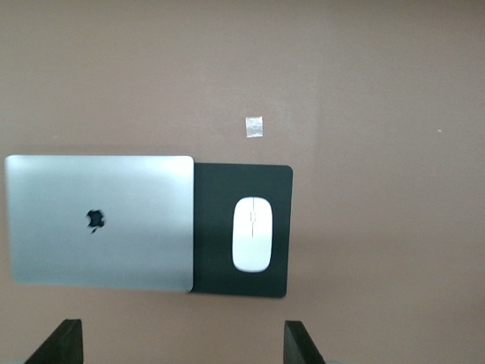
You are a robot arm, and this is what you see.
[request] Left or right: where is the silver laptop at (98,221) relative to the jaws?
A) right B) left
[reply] B)
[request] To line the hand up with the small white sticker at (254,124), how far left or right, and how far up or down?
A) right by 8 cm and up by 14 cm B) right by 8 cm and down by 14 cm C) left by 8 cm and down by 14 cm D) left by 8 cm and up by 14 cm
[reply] A)
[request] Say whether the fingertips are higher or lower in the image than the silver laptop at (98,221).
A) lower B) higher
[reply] A)
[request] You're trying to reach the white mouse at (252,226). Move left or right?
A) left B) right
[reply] B)
